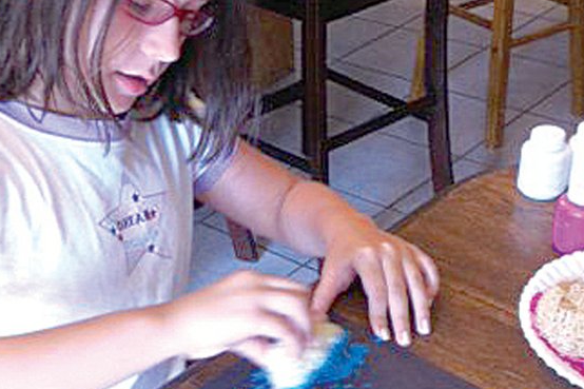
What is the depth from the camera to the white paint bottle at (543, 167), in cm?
108.3
